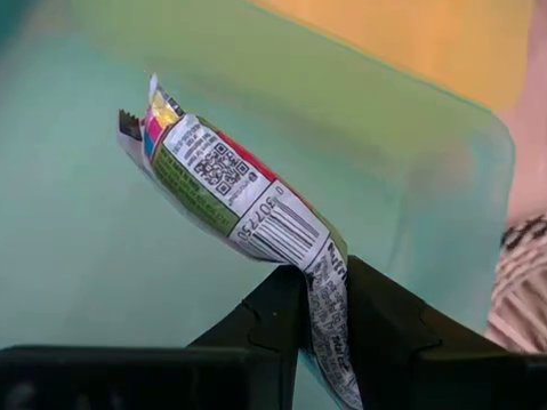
which one is more distant the granola bar at (238, 193) or the surface at (224, 105)
the surface at (224, 105)
I'd like to know the distance between the surface at (513, 224) and the granola bar at (238, 193).
approximately 20.4 centimeters
How much farther from the camera is the surface at (359, 50) than the surface at (384, 384)?
approximately 18.1 centimeters
Checking: how far is the surface at (306, 65) from my camera right now?
approximately 23.3 centimeters
Tell me how far into the scene the surface at (364, 70) sits, measured from the camera.
approximately 24.1 centimeters
How far does the surface at (359, 50) sit from the surface at (396, 203)?
approximately 10.8 centimeters
